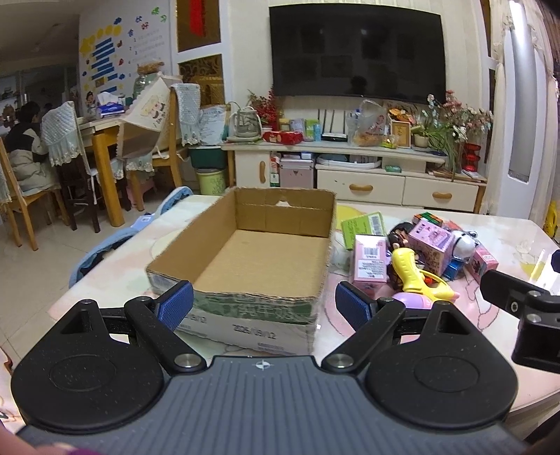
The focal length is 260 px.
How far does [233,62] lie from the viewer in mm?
1539

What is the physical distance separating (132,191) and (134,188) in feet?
0.113

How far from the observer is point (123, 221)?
1.532 metres

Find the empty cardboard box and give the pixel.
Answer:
(259, 259)

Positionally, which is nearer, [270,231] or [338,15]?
[270,231]

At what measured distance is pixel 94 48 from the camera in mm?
1781

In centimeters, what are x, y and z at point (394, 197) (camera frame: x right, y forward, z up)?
(70.3, 131.1, 14.4)

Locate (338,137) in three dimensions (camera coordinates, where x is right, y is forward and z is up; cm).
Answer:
(43.6, 147.0, 51.7)

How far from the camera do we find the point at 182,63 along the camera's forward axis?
1.637 meters

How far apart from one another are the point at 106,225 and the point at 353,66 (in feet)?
6.068

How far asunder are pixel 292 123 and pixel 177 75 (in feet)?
3.072

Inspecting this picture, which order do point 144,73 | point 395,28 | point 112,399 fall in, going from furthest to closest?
point 144,73 > point 395,28 > point 112,399

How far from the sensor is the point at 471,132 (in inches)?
44.25

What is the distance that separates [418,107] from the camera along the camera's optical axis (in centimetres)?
128.8

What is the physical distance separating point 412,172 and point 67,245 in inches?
82.80

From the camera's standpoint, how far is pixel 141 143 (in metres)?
1.501

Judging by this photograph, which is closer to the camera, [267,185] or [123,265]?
[123,265]

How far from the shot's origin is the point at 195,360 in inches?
2.44
